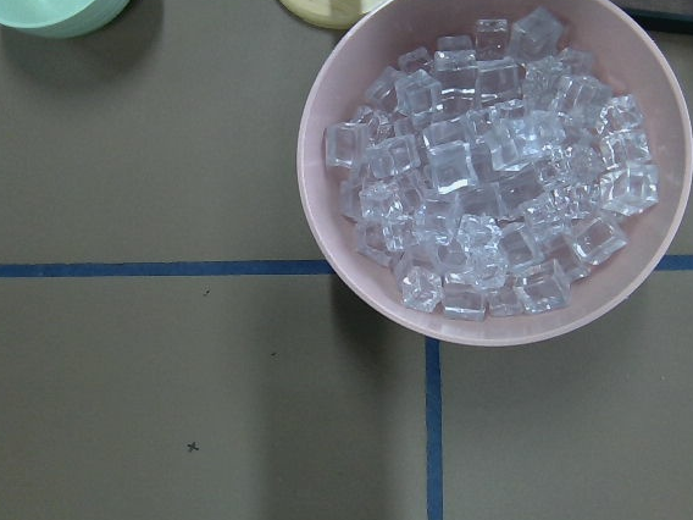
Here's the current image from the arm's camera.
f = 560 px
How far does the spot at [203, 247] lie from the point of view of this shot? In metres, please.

0.412 metres

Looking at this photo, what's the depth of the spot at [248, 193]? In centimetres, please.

41.1 centimetres

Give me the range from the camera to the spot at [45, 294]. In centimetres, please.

42.6 centimetres

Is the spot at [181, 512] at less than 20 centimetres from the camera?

No

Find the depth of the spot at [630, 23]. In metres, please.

0.294 metres

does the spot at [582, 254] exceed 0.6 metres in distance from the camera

No

